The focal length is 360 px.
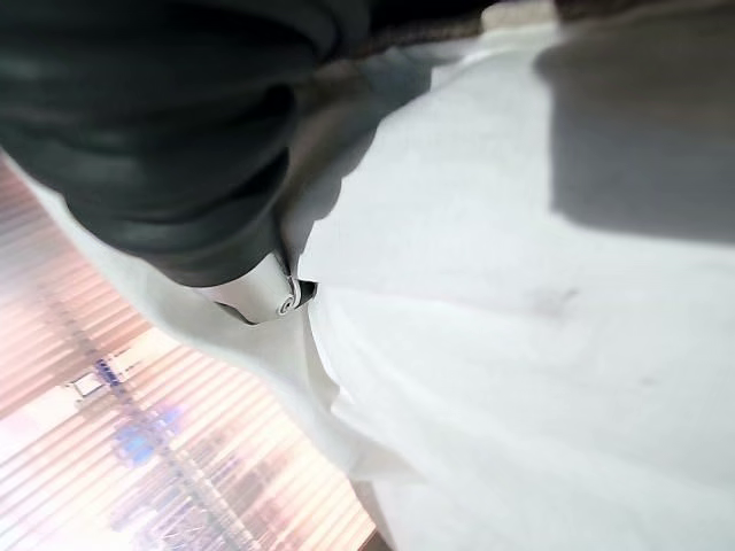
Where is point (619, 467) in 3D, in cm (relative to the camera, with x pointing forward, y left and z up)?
(8.5, -6.3, -4.1)

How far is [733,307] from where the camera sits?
6.3 centimetres

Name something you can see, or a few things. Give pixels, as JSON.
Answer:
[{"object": "white cloth", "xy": [517, 287]}]

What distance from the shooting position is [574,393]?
0.081 metres

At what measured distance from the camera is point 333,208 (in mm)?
83

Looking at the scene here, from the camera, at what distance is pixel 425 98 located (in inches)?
2.90

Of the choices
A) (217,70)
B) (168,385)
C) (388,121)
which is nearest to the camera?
(217,70)

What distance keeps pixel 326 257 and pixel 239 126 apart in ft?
0.118

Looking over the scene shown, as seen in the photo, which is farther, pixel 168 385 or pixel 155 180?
pixel 168 385

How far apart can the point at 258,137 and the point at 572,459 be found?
103 millimetres

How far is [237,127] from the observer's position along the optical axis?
0.208ft

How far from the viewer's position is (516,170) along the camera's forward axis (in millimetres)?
71

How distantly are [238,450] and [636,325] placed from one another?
3.592 ft

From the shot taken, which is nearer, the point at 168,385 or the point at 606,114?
the point at 606,114

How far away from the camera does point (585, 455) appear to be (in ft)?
0.288

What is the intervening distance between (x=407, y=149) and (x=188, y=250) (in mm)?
49

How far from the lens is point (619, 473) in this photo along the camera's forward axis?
8.6 centimetres

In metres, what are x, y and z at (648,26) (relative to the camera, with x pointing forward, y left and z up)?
(0.063, -0.053, 0.047)
